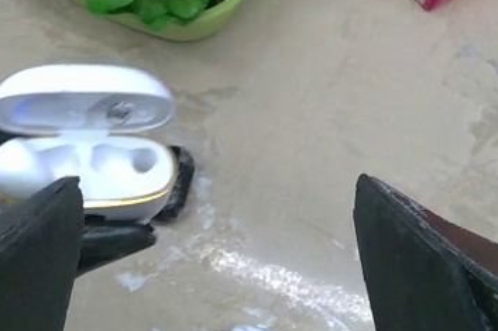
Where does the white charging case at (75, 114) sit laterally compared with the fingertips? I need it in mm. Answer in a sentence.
Taken left-right from the claw, the white charging case at (75, 114) is located 42 mm left.
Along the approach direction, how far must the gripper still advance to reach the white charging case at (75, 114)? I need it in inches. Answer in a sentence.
Looking down the gripper's axis, the fingertips are behind the white charging case at (75, 114) by 1.0 in.
